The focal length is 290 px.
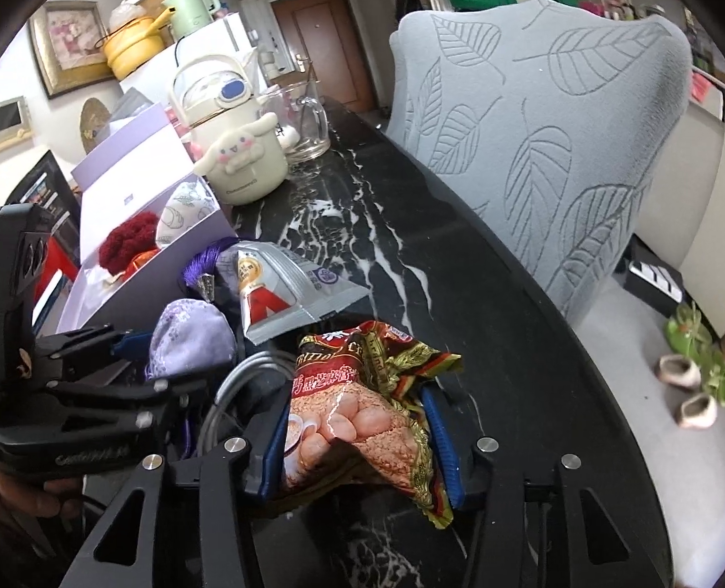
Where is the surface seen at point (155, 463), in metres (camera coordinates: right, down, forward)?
(-0.061, 0.048, 0.059)

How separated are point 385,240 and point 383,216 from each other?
1.29 inches

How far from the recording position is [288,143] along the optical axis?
341mm

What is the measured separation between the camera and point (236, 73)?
22.8 cm

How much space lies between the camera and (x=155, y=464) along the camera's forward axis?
0.058 metres

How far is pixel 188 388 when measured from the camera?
122 millimetres

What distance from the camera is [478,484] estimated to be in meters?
0.061

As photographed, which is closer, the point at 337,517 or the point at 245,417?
the point at 337,517

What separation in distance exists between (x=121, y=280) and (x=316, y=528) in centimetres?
35.5

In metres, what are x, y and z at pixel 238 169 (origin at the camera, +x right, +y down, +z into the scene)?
(-0.125, -0.128, 0.260)

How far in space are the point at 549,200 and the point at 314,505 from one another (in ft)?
0.921

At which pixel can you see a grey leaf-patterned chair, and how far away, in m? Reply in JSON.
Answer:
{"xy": [544, 123], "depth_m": 0.199}

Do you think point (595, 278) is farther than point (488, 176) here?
No

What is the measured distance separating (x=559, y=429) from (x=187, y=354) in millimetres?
187

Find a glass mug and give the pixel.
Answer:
(306,123)

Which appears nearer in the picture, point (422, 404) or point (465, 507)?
point (465, 507)

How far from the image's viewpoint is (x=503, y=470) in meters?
0.060

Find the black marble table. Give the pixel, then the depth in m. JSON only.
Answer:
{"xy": [416, 251], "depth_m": 0.193}

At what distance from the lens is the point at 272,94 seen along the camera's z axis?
0.275m

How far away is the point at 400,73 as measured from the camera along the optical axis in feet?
1.334
